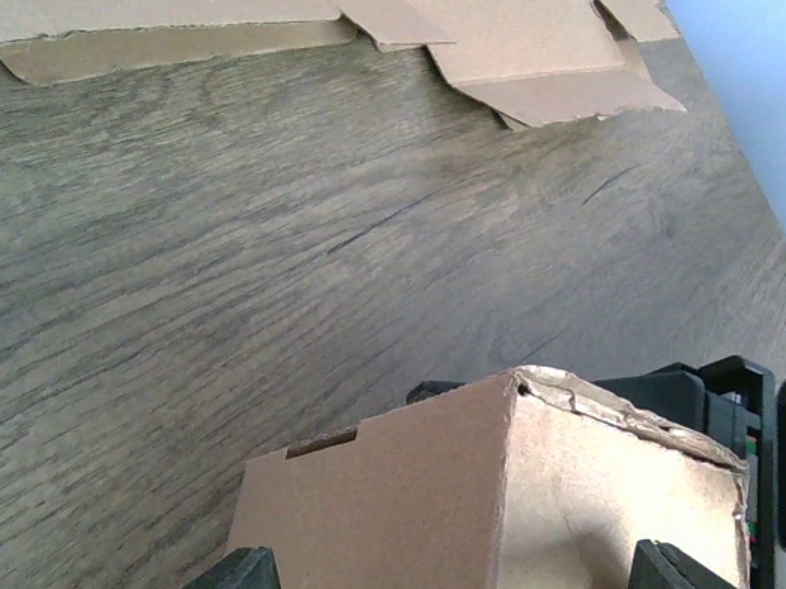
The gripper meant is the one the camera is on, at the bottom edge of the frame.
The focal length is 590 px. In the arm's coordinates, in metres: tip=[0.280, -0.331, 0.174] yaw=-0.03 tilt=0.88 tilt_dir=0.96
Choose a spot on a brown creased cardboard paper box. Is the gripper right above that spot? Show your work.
Brown creased cardboard paper box: at (453, 537)
Where the gripper would land: (454, 580)
Error right in the picture ≈ -0.003 m
Error up in the picture ≈ 0.007 m
Picture right, in the arm's axes = (cos(yaw), sin(yaw)) = (cos(-0.03), sin(-0.03)) = (1.000, -0.030)
Picture up, in the arm's axes = (-sin(yaw), cos(yaw)) = (0.030, 1.000)
Move = error right × picture right + error up × picture up = -0.003 × (1.000, -0.030) + 0.007 × (0.030, 1.000) = (-0.003, 0.007) m
New position = tip + move = (0.280, -0.331) + (-0.003, 0.007) = (0.277, -0.324) m
Length of the move = √((-0.003)² + 0.007²) = 0.008 m
Lined up (within 0.02 m)? 0.008 < 0.02, so yes
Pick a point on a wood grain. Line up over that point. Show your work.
Wood grain: at (226, 254)
Where the gripper would land: (454, 580)
Error right in the picture ≈ -0.010 m
Error up in the picture ≈ 0.122 m
Picture right, in the arm's axes = (cos(yaw), sin(yaw)) = (cos(-0.03), sin(-0.03)) = (1.000, -0.030)
Picture up, in the arm's axes = (-sin(yaw), cos(yaw)) = (0.030, 1.000)
Move = error right × picture right + error up × picture up = -0.010 × (1.000, -0.030) + 0.122 × (0.030, 1.000) = (-0.006, 0.122) m
New position = tip + move = (0.280, -0.331) + (-0.006, 0.122) = (0.274, -0.209) m
Length of the move = √((-0.006)² + 0.122²) = 0.122 m
Lined up to begin with (within 0.02 m)? 0.122 ≥ 0.02, so no
